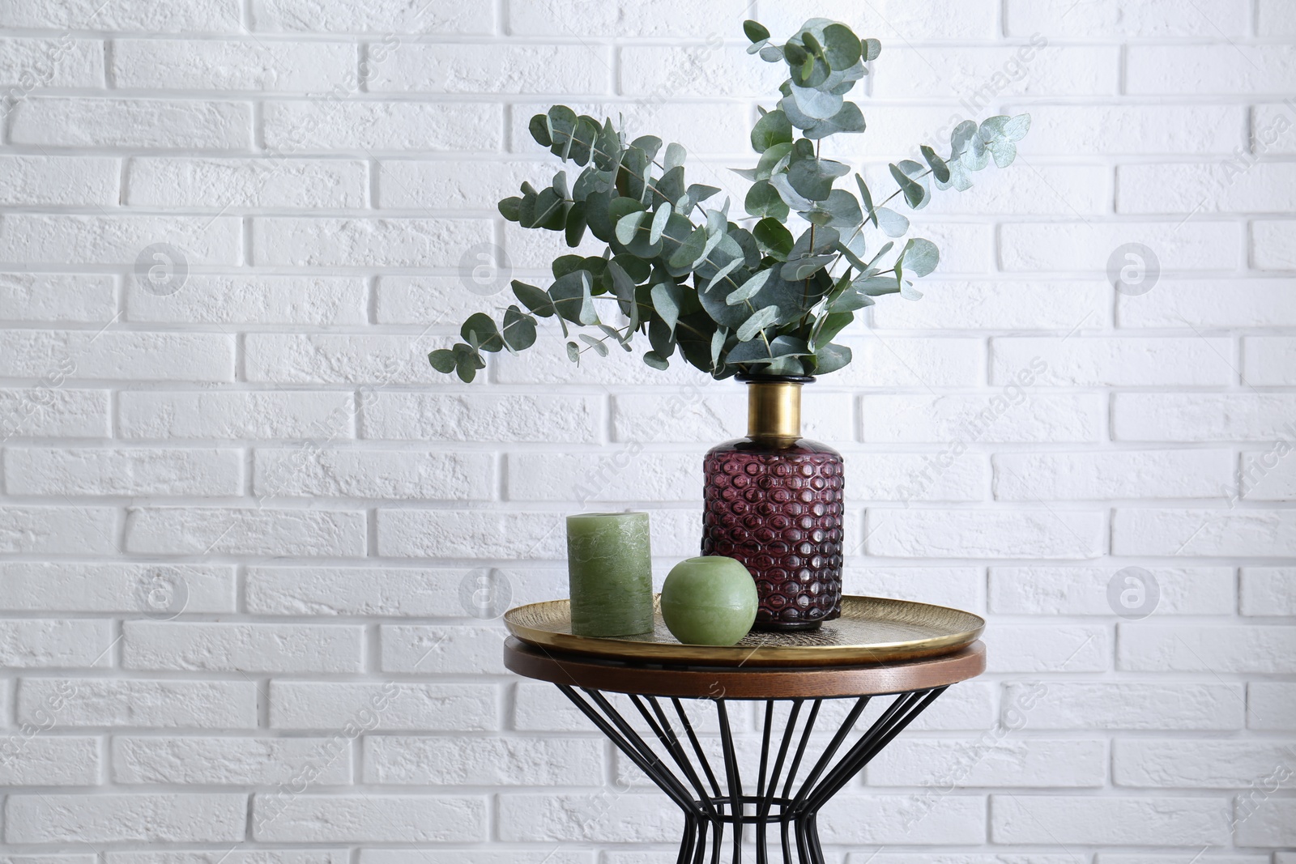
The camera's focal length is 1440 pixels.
Operator: teleop here, will the purple textured vase at (778,508) fit between the pads at 200 mm open?
(a) No
(b) Yes
Robot: (b)
Operator: teleop here, will the green pillar candle at (609,574) fit between the pads at 30 mm open?
(a) No
(b) Yes
Robot: (a)
Operator: How long is the bouquet of eucalyptus at (713,252) please?
(a) 494 mm
(b) 1079 mm
Robot: (a)
Operator: Check the length of the green pillar candle at (609,574).
(a) 135 mm
(b) 63 mm
(c) 92 mm
Robot: (c)
Operator: What's the length of the vector from the green pillar candle at (609,574) to the painted white brick at (230,65)?
(a) 365 mm
(b) 185 mm
(c) 93 mm
(d) 723 mm
Robot: (d)
Operator: Depth comparison between the painted white brick at (230,65) and the gold tray at (769,649): which is farther?
(a) the gold tray
(b) the painted white brick
Robot: (b)
